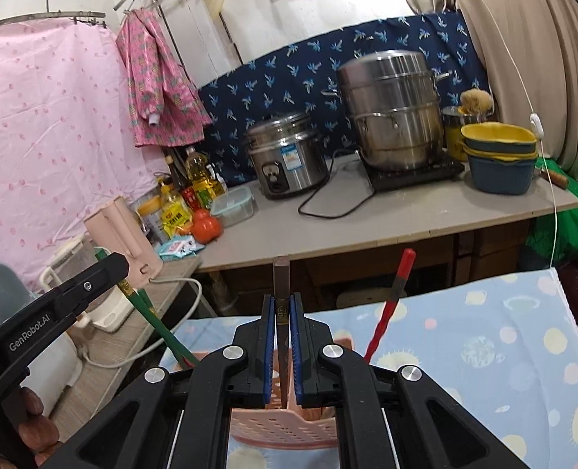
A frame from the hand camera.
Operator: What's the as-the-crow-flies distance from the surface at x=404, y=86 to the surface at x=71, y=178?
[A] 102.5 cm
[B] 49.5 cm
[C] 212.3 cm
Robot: A
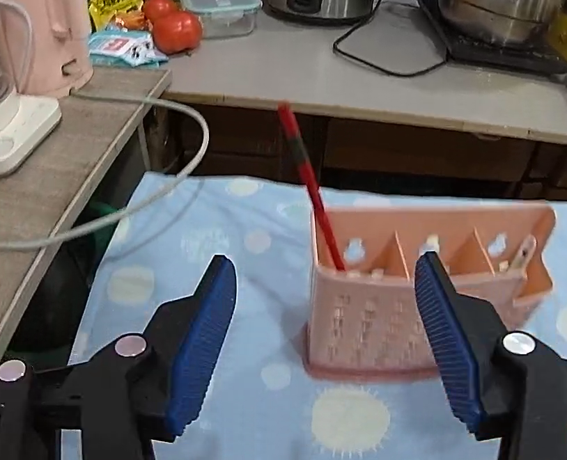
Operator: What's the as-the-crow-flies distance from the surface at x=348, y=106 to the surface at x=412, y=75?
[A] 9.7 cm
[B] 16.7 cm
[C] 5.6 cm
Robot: B
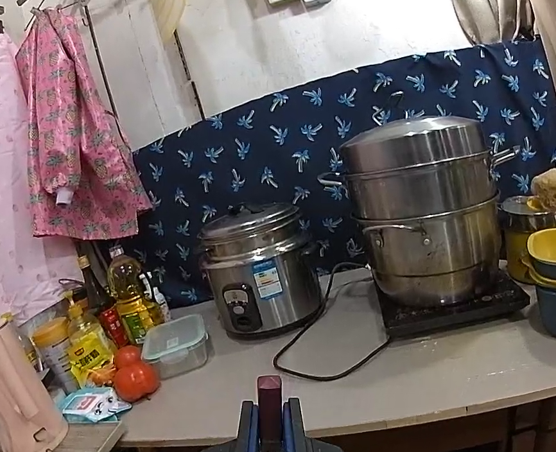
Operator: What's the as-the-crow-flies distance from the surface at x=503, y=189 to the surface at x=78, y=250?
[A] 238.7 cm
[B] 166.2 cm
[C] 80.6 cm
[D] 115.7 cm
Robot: D
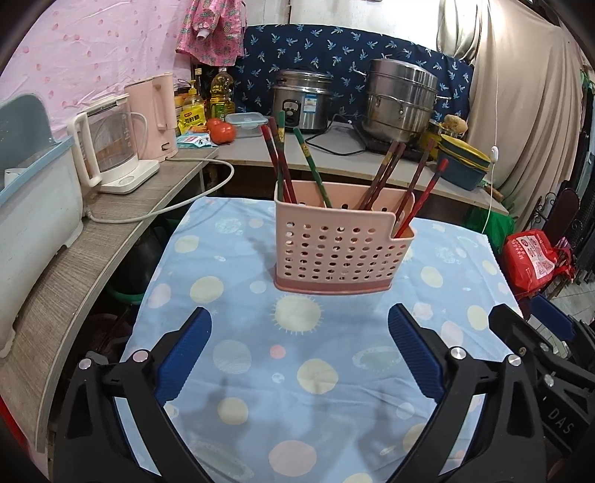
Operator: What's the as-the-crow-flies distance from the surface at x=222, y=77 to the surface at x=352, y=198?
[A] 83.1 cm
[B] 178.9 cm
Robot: A
